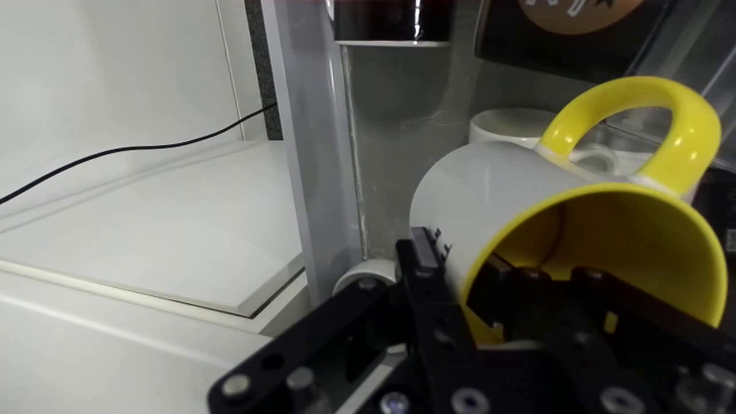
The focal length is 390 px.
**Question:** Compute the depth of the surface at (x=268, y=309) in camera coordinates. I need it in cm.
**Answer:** About 37.9 centimeters

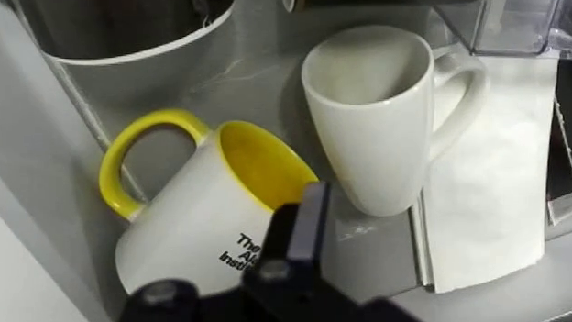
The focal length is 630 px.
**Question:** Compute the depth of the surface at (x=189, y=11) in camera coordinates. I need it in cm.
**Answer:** About 25.9 centimeters

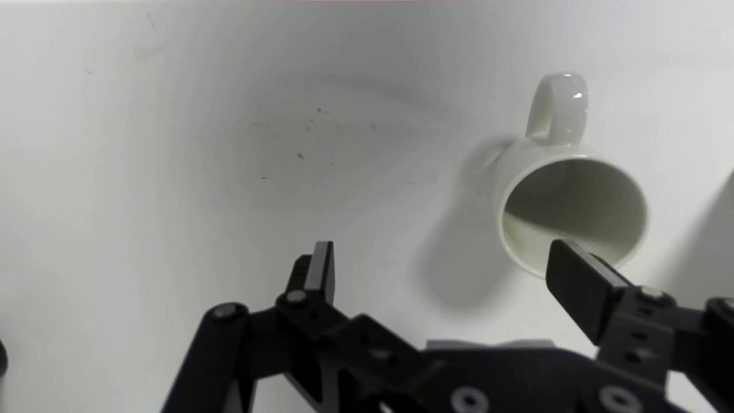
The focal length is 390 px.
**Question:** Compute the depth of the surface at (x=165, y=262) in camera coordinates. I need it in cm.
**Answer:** About 39.0 centimeters

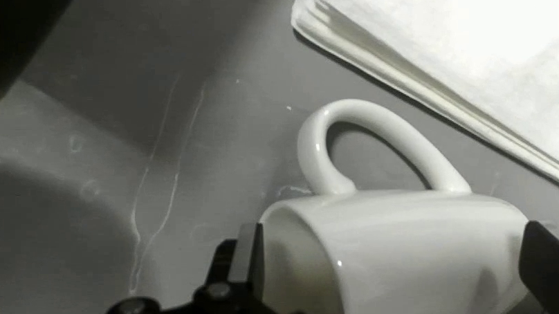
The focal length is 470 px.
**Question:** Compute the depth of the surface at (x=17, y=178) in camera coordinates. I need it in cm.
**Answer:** About 16.2 centimeters

